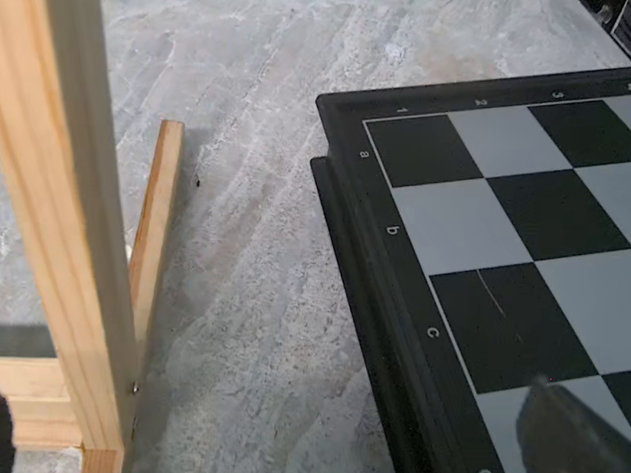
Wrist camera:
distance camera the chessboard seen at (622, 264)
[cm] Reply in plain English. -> The chessboard seen at (622, 264) lies at roughly 20.6 cm from the camera.
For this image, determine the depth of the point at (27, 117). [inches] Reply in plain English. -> Along the camera's viewing axis, the point at (27, 117) is 3.2 in out.
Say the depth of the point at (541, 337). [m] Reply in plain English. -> The point at (541, 337) lies at roughly 0.183 m from the camera.
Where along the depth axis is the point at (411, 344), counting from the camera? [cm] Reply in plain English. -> From where the picture was taken, the point at (411, 344) is about 17.5 cm away.
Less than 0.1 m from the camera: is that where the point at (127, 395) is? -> No.
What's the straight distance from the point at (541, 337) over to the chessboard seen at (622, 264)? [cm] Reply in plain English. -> The vector from the point at (541, 337) to the chessboard seen at (622, 264) has a length of 5.0 cm.
